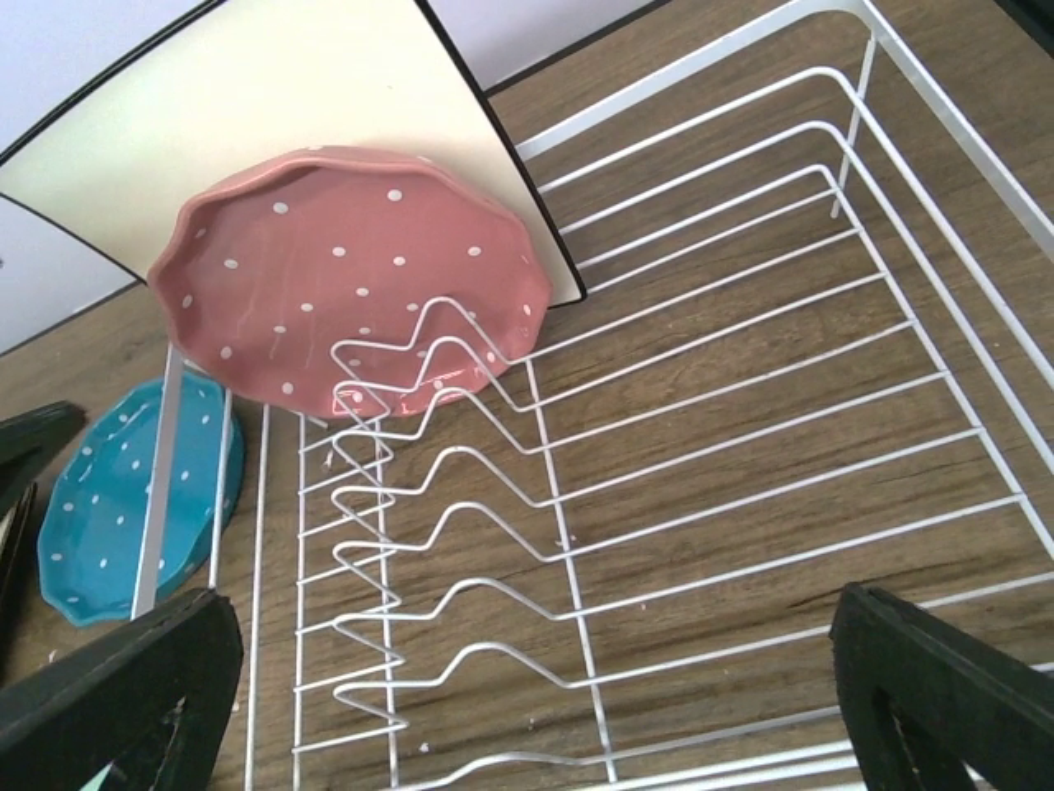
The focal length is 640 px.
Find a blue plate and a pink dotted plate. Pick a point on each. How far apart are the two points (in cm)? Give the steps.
Blue plate: at (89, 539), depth ≈ 50.2 cm
Pink dotted plate: at (320, 248), depth ≈ 31.0 cm
Offset in the image plane ≈ 30.7 cm
Depth offset = 50.2 - 31.0 = 19.2 cm
Total distance = √(offset in the image plane² + depth offset²) = √(30.7² + 19.2²) = 36.2 cm
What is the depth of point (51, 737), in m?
0.060
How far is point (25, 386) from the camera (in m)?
0.665
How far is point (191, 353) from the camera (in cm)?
33.6
